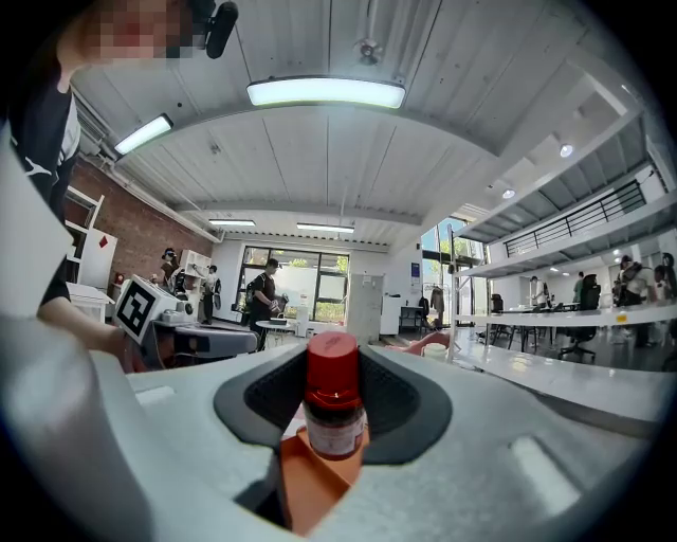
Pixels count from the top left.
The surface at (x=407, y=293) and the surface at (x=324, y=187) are 3.9 metres apart.
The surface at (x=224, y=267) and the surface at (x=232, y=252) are 0.5 metres apart.
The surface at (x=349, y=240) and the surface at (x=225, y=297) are 4.2 metres apart.
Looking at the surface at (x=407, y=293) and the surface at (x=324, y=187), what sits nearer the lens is the surface at (x=324, y=187).
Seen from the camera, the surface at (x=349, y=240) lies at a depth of 4.7 metres.
